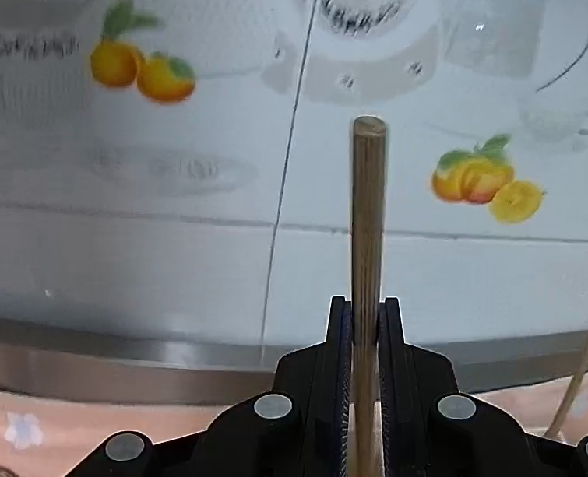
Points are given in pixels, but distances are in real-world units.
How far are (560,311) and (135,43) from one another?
1.401 feet

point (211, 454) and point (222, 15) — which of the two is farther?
point (222, 15)

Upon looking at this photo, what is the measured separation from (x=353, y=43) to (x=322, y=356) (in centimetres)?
21.4

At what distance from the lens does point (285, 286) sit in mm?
350

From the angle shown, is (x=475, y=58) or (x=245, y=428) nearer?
(x=245, y=428)

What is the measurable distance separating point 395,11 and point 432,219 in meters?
0.150

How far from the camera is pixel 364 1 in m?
0.246

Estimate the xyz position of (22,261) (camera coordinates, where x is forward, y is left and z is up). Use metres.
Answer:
(0.316, 0.203, -0.021)

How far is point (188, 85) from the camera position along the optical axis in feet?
0.865

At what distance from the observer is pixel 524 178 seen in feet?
1.058

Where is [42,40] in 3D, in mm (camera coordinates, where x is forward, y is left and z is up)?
(236, 152, 110)

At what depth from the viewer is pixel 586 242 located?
367mm

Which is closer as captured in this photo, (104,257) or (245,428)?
(245,428)

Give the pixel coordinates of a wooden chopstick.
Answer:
(365, 226)

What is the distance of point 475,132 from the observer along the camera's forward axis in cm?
29.8

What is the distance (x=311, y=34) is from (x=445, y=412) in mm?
231

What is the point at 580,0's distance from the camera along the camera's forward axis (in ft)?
0.821

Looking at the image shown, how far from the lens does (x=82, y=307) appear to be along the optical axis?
1.127 feet
